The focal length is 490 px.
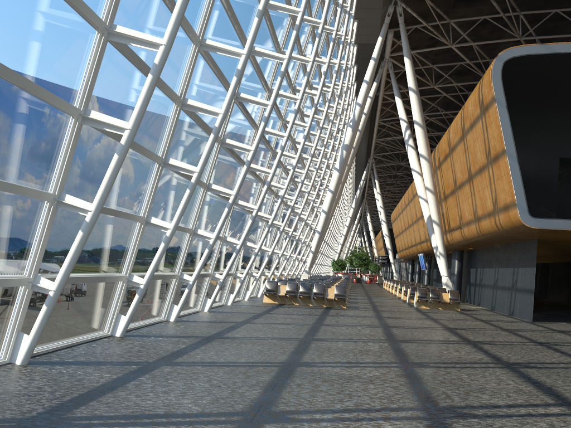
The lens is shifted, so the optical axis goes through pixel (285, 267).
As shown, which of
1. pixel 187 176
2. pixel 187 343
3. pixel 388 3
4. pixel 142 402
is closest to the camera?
pixel 142 402

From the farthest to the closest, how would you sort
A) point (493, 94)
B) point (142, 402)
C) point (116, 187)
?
1. point (493, 94)
2. point (116, 187)
3. point (142, 402)

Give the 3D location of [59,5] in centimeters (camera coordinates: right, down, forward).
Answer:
(-249, -288, 540)

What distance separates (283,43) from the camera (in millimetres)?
14116

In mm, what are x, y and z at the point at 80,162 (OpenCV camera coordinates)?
(-2779, -1424, 6668)

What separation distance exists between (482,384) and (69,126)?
21.3ft

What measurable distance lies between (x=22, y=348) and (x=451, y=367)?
6348 millimetres

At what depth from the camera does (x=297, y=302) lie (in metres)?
19.2

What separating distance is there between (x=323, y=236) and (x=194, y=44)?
19.8 meters

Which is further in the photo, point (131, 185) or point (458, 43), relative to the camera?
point (458, 43)

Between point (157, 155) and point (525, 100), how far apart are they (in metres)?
15.6

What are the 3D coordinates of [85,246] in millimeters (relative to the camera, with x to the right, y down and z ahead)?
(-3033, -314, 7438)

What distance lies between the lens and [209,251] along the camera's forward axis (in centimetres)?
1155

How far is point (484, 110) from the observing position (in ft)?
51.8

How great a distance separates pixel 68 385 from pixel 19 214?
2.12 m

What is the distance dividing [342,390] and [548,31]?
35.3 meters

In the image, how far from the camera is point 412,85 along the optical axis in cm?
2418

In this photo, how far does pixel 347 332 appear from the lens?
38.2 feet

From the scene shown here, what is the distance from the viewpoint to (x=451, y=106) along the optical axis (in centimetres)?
4674

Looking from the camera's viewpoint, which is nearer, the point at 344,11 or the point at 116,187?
the point at 116,187

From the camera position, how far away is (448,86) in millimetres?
41641

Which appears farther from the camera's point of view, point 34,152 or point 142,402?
point 34,152

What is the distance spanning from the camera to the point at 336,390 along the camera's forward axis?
236 inches
